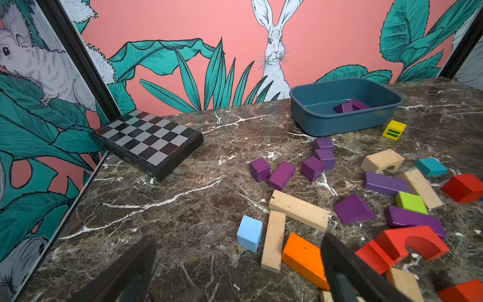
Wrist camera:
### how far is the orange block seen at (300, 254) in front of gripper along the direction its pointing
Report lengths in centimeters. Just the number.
6.8

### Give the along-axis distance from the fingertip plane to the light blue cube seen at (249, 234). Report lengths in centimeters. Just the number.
9.2

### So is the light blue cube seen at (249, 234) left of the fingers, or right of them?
right

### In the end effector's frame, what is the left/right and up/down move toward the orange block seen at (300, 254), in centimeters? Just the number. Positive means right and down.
7.9, 11.7

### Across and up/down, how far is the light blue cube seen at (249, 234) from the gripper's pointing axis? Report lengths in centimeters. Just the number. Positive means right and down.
1.6, 11.5

